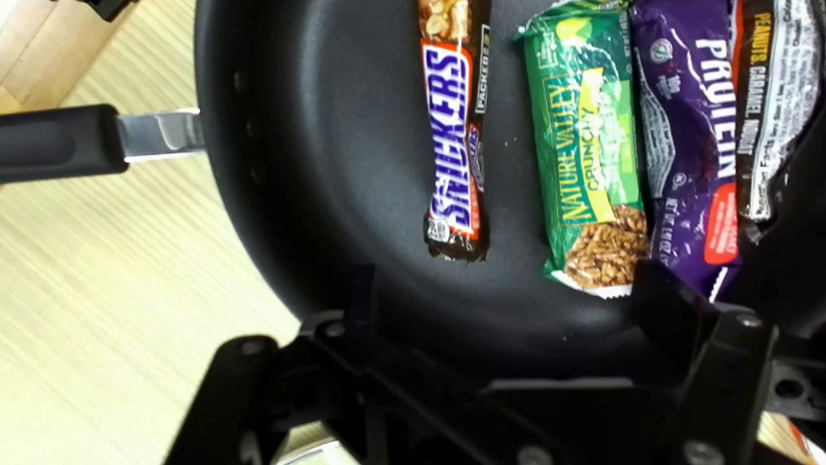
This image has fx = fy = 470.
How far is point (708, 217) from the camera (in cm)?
19.7
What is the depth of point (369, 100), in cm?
23.0
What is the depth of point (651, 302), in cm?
14.4
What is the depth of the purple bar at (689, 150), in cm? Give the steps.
Real size ≈ 3.7 cm
Edge pixels: (644, 150), (735, 150)
Size in pixels = 735 - 644 = 91 px
Depth = focal length × real size / size in pixels = 470 × 3.7 / 91 = 19.1 cm
